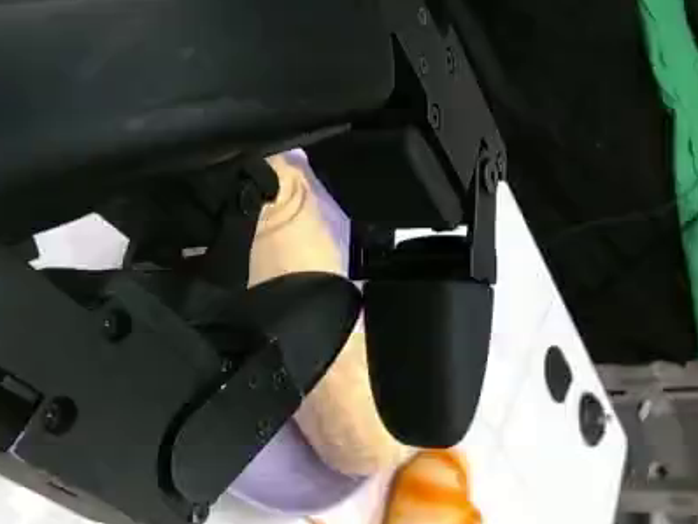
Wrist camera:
The plate at (293, 479) is how far from the camera? In centimeters, please. Digits only. 36.5
Distance between the plate at (293, 479) and point (693, 253) please
In centimeters, please. Digits only. 75.3
what depth is point (697, 20) at
In centimeters, please. Digits only. 100.8
What's the distance to point (693, 253) from the camera position? In centimeters, please. Digits only. 91.3
